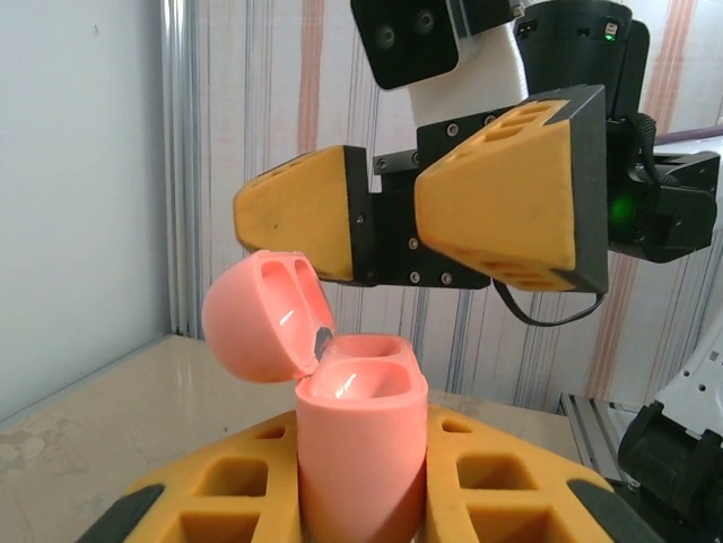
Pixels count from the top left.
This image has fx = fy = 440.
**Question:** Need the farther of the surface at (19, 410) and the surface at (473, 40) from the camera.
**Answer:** surface at (19, 410)

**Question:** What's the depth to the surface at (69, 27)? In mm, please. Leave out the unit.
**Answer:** 643

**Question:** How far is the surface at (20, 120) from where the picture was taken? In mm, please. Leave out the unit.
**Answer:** 599

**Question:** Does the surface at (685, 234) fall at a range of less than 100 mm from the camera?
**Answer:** Nope

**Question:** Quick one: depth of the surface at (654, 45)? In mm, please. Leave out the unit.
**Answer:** 600

